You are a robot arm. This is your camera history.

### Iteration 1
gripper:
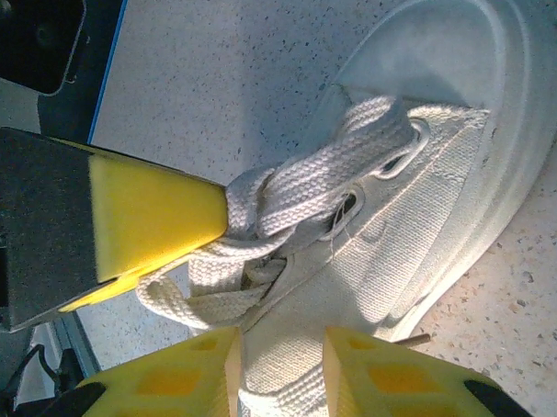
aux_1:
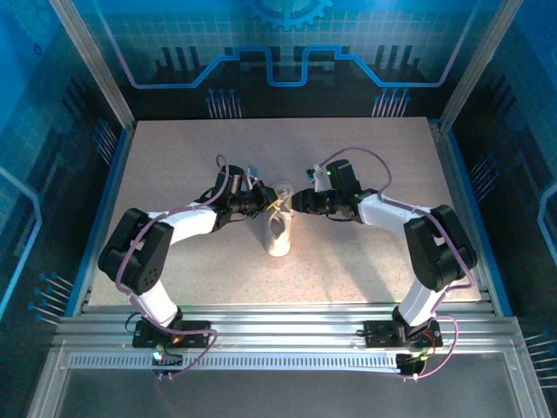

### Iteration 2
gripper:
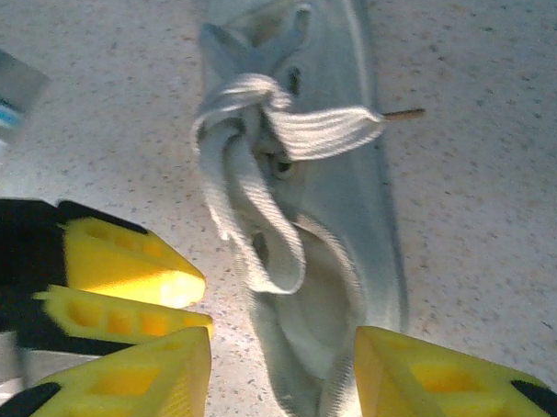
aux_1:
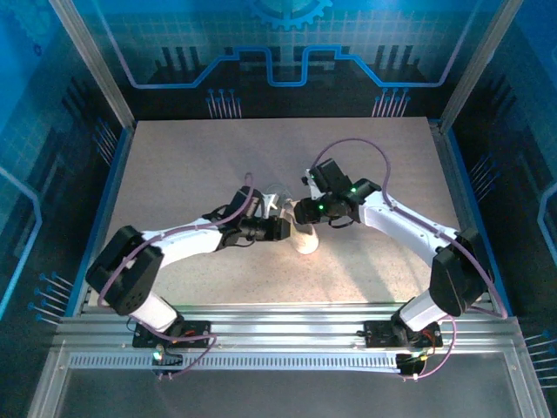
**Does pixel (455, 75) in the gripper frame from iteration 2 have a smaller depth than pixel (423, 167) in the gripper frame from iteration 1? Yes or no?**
no

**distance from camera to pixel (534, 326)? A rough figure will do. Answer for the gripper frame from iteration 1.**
13 centimetres

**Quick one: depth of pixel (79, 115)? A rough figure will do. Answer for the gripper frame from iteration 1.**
61 centimetres

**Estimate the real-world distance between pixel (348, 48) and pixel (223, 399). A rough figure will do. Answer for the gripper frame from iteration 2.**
23 centimetres

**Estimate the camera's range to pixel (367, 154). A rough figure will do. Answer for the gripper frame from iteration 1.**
11 centimetres

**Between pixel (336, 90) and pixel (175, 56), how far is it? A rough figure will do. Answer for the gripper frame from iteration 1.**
30 centimetres

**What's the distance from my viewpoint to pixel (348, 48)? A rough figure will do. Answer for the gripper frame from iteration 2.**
17 centimetres

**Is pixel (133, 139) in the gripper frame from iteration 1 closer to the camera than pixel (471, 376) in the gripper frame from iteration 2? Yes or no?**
no

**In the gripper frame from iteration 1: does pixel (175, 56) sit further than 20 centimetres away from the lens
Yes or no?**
yes

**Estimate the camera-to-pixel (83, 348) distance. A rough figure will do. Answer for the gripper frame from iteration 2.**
10 centimetres

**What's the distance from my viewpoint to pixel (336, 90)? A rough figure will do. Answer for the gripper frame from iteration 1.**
16 centimetres

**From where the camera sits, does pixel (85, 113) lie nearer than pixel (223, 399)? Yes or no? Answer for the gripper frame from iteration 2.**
no

